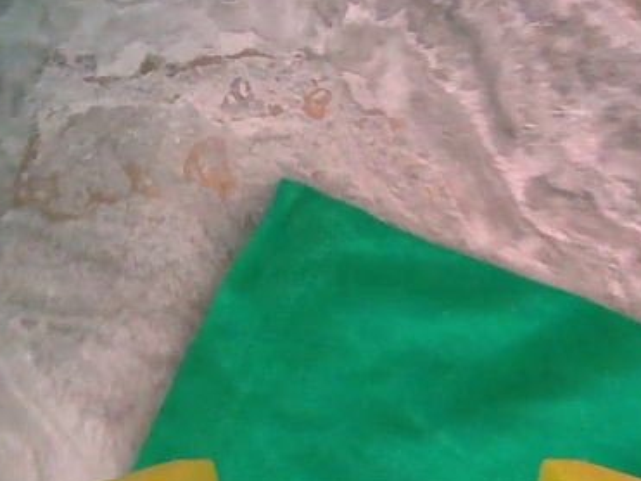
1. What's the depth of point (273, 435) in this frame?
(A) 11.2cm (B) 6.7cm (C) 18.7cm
(C) 18.7cm
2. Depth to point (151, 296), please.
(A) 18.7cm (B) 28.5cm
(A) 18.7cm
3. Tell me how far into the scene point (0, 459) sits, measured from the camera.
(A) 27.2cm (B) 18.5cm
(B) 18.5cm
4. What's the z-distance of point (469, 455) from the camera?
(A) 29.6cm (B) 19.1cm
(B) 19.1cm
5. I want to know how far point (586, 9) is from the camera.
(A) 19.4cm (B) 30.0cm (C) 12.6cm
(A) 19.4cm
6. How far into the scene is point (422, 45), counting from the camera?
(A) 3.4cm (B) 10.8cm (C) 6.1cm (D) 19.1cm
(D) 19.1cm
